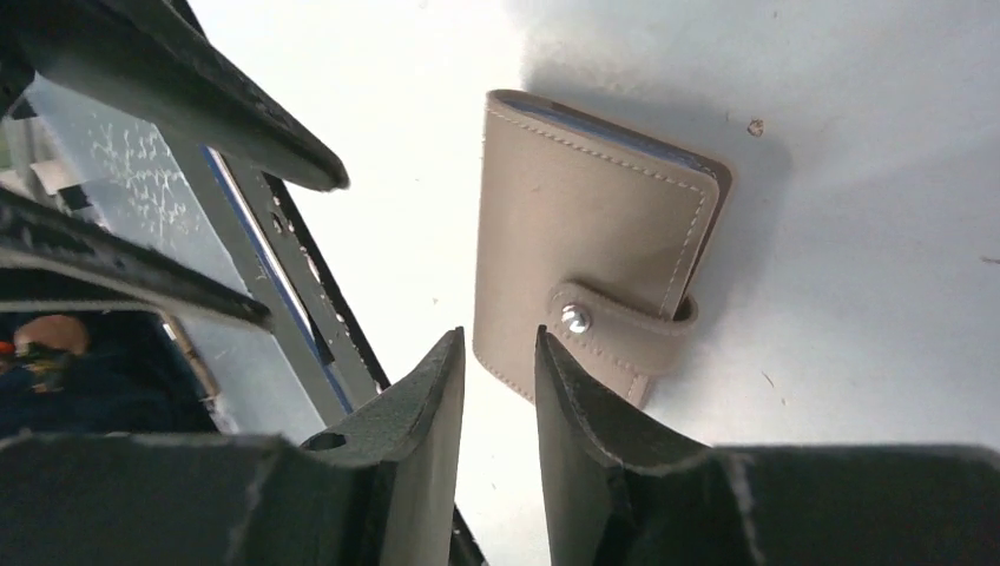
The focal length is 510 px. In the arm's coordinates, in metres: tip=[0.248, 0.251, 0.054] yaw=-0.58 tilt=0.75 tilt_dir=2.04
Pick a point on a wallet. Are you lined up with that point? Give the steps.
Wallet: pixel (602, 199)
Spot straight below the gripper: (546, 305)
Gap right in the image ≈ 0.015 m
Gap up in the image ≈ 0.040 m
Image right, in the arm's axes = (cos(yaw), sin(yaw)) = (cos(-0.58), sin(-0.58)) = (0.836, -0.548)
Image up, in the arm's axes = (-sin(yaw), cos(yaw)) = (0.548, 0.836)
Move = gap right × image right + gap up × image up = 0.015 × (0.836, -0.548) + 0.040 × (0.548, 0.836) = (0.034, 0.025) m
Goal = tip + move = (0.248, 0.251) + (0.034, 0.025) = (0.282, 0.276) m
Length of the move = √(0.034² + 0.025²) = 0.042 m
Lined up (within 0.02 m)? 0.042 ≥ 0.02, so no
